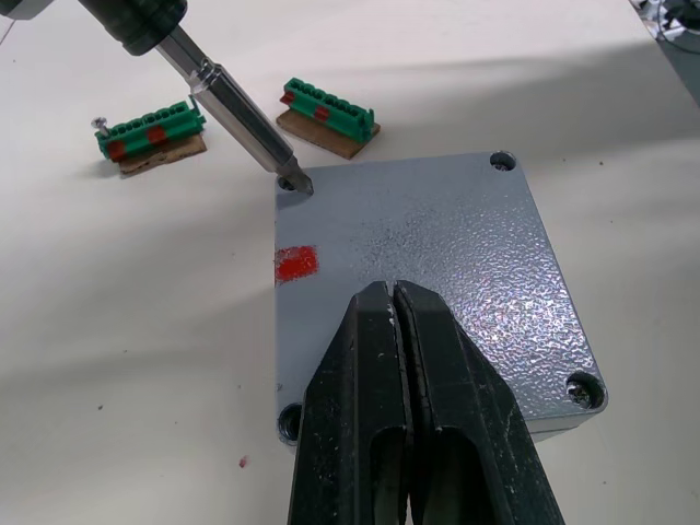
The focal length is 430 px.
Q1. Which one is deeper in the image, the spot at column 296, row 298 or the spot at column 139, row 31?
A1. the spot at column 296, row 298

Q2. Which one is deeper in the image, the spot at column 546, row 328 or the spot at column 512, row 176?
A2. the spot at column 512, row 176

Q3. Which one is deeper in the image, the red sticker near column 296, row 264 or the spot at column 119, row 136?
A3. the spot at column 119, row 136

